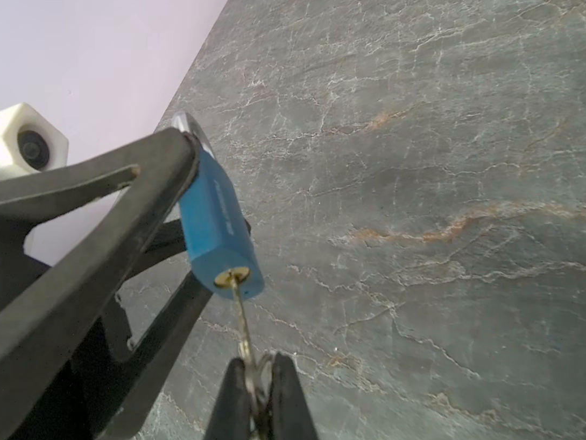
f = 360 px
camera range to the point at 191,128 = 11.4 centimeters.
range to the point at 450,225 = 25.7 centimeters.
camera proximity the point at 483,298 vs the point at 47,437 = The point at 47,437.
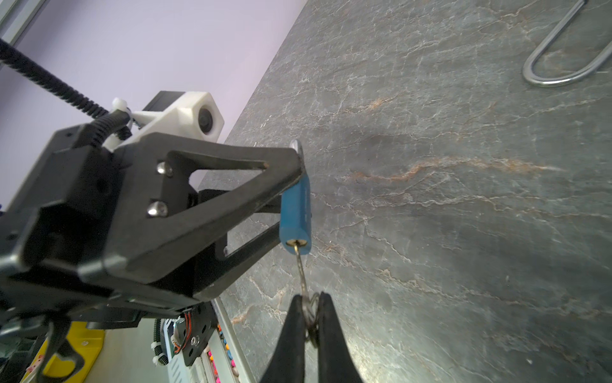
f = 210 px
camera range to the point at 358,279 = 21.1 centimeters.
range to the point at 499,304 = 14.5 centimeters.
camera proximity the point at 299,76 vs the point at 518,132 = The point at 518,132.
